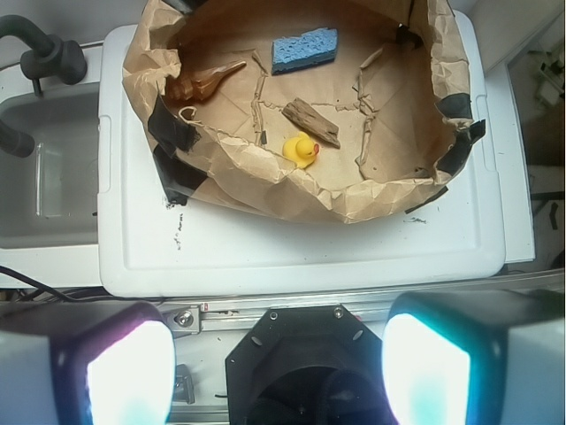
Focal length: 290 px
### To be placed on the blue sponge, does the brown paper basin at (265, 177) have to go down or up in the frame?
Up

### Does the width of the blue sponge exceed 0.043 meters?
No

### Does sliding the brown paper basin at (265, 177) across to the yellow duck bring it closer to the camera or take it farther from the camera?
Farther

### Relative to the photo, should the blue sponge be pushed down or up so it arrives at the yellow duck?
Down

